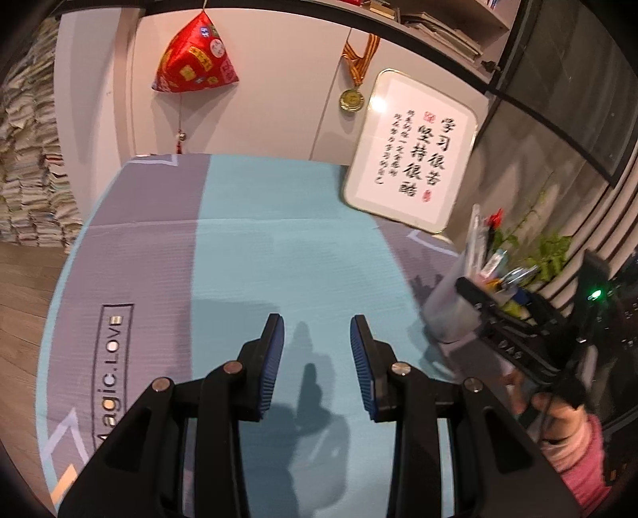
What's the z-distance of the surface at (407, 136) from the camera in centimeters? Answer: 32.8 centimeters
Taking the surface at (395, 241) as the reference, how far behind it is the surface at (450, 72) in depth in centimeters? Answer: 12.7 centimeters
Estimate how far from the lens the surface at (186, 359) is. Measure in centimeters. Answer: 17.2 centimeters
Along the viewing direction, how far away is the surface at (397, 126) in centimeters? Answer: 32.3 centimeters
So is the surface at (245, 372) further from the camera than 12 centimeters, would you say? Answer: no
